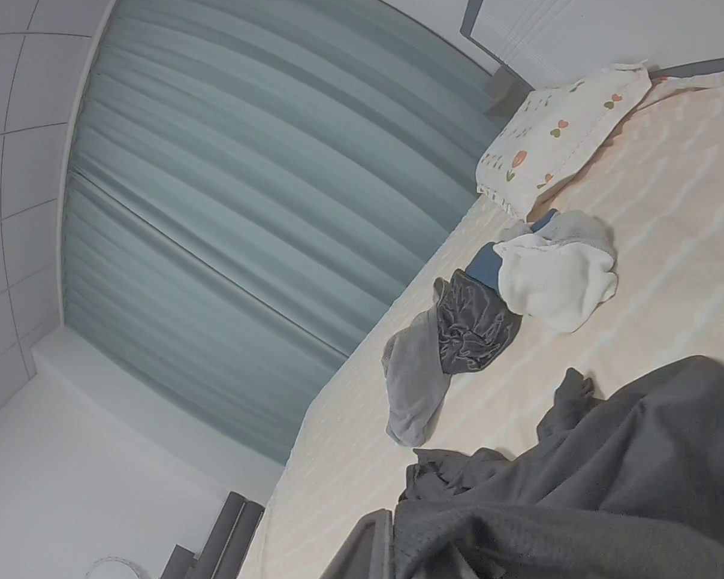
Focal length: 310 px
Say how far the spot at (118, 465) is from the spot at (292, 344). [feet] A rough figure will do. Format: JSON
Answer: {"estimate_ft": 7}
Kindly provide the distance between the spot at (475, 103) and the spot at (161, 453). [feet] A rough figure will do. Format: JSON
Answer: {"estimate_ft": 11}
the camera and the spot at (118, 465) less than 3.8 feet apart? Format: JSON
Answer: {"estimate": false}
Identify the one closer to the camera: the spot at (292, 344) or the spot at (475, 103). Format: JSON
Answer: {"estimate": "spot at (475, 103)"}
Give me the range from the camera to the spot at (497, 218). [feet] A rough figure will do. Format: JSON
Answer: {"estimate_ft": 3}
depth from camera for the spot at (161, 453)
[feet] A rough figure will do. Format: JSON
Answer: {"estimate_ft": 7}
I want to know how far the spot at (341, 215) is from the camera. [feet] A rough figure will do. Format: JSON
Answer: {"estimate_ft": 5}
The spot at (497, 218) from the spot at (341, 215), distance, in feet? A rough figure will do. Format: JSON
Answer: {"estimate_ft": 3}
